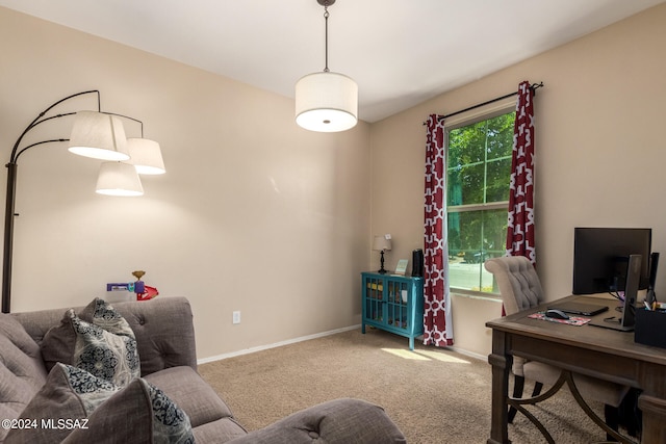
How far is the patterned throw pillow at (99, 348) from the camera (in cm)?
132.5
